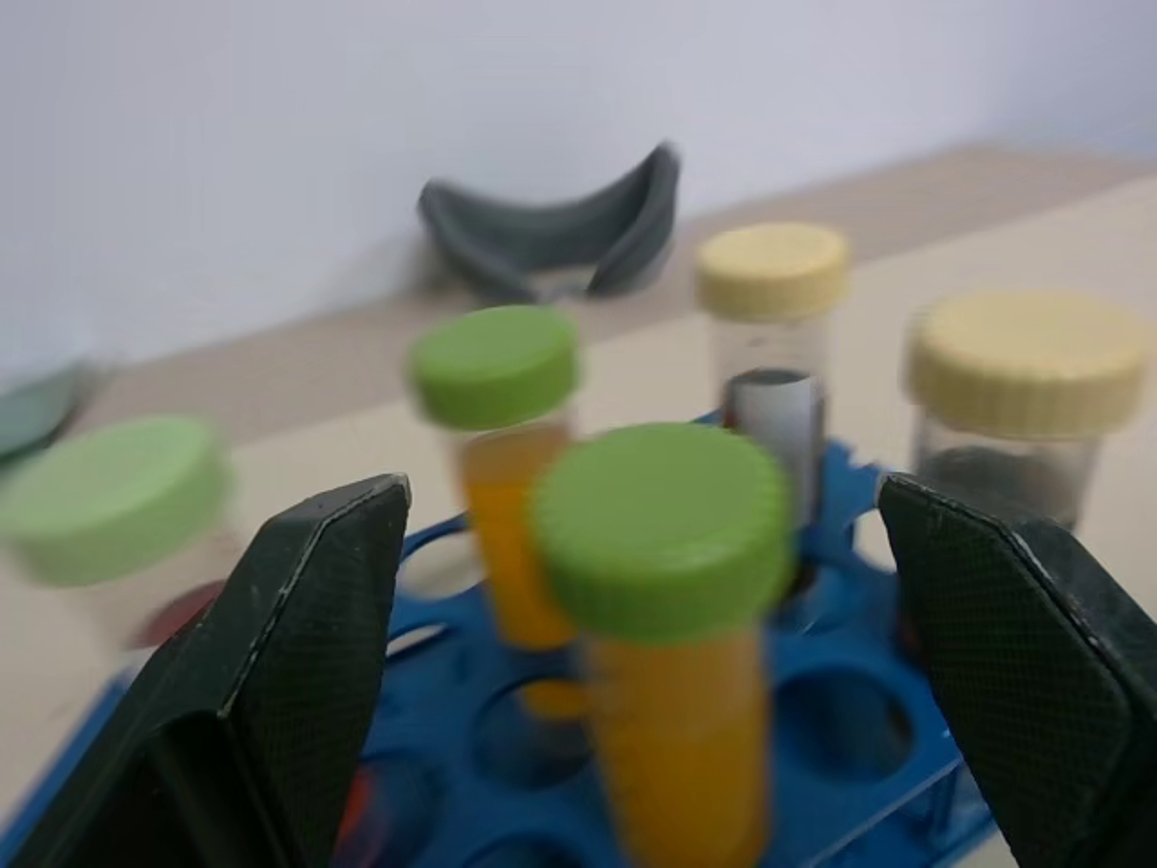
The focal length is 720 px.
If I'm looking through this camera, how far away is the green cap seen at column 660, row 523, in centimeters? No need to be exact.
It's about 9 cm away.
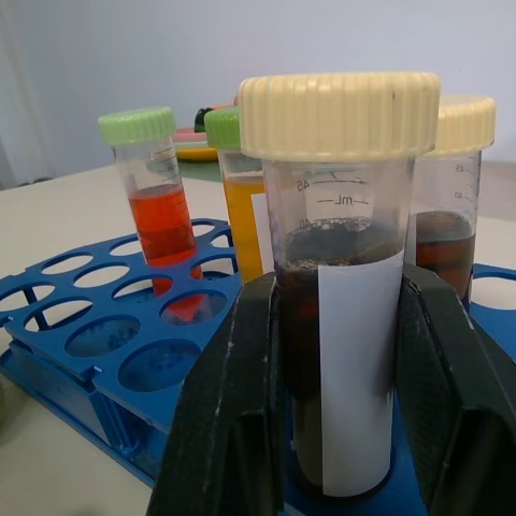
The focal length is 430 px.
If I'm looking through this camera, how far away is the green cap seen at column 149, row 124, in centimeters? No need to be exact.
It's about 20 cm away.
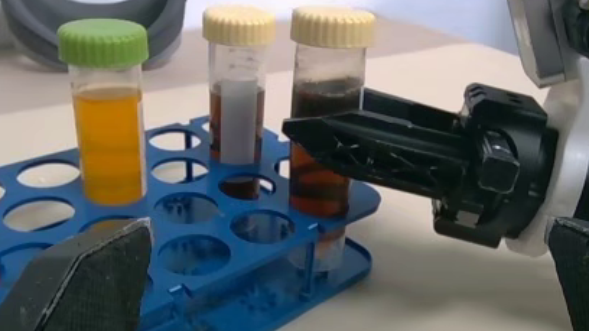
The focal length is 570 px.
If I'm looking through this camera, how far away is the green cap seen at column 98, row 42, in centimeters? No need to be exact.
It's about 22 cm away.
